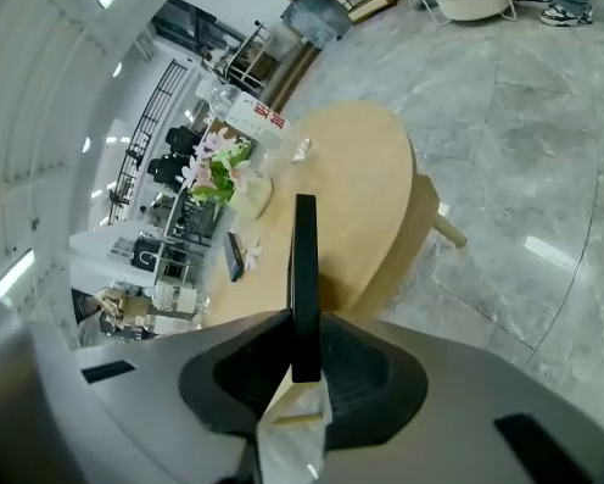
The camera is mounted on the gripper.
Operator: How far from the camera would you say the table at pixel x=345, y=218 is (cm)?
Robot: roughly 22.4 cm
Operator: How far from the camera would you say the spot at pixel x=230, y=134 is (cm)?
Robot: roughly 237.9 cm
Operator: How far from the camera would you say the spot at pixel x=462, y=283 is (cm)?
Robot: roughly 42.6 cm
